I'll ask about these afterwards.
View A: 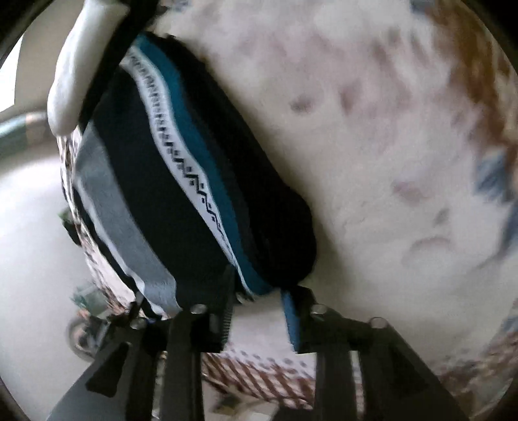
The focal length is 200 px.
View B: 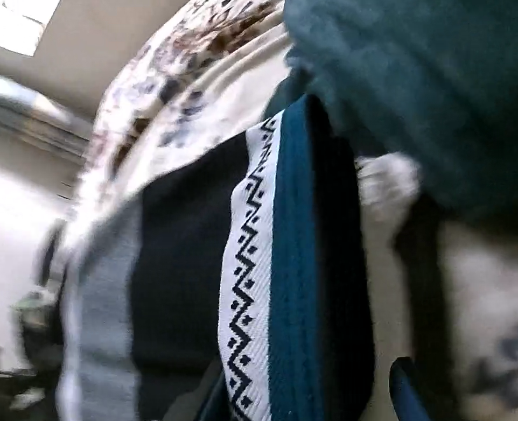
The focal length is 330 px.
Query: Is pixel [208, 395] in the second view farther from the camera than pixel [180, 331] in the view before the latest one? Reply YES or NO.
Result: YES
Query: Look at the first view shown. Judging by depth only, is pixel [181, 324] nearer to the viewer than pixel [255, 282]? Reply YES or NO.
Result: YES
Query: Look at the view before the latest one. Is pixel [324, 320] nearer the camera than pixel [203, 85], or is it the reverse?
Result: Pixel [324, 320]
